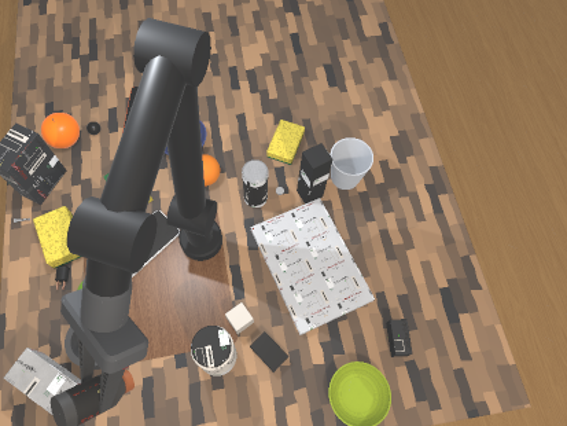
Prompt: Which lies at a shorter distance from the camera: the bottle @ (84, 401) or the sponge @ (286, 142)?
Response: bottle

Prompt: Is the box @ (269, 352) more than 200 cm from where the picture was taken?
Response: No.

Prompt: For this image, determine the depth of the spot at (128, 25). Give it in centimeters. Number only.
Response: 129.9

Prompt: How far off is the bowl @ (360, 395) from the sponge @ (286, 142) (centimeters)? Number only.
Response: 55.4

